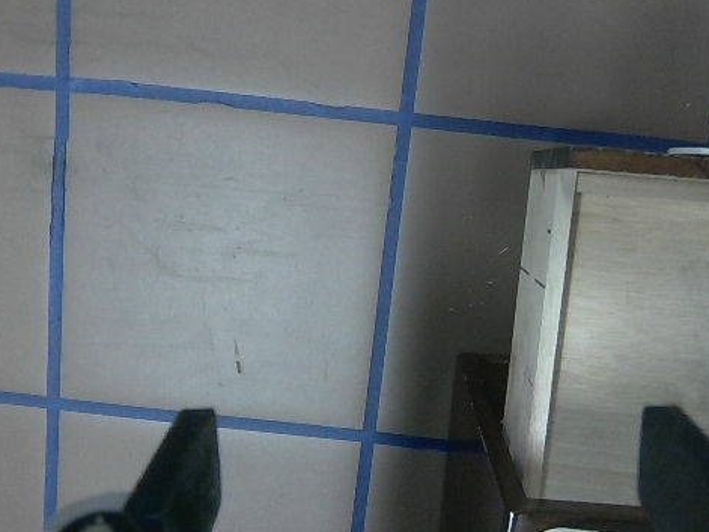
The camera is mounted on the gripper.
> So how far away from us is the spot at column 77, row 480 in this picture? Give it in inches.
21.8 inches
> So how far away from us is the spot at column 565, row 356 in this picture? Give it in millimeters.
382 millimeters
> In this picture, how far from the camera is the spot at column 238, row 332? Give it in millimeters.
522 millimeters
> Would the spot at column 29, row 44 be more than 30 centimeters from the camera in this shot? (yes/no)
Yes
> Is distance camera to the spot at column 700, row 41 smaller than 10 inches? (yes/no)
No
